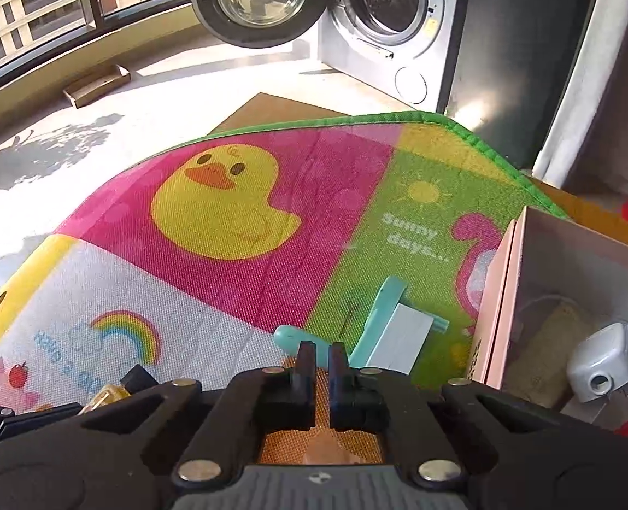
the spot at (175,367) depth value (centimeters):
23
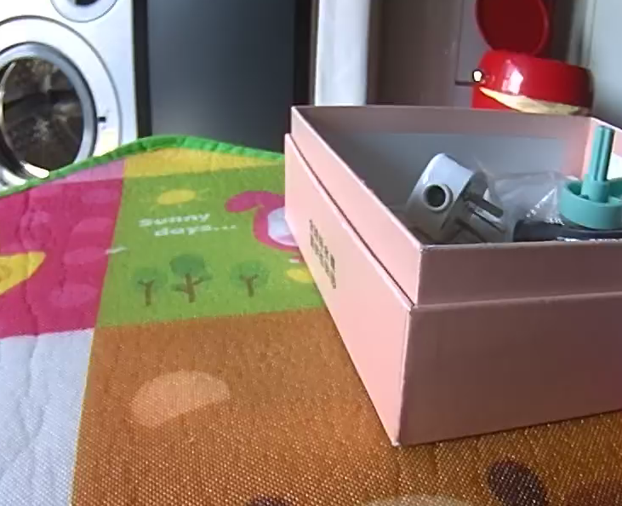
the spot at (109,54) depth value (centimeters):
127
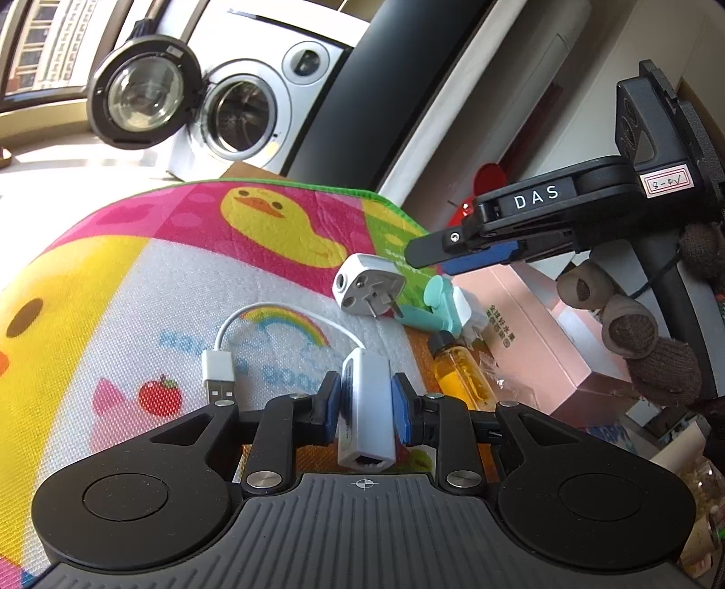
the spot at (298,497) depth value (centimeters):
5
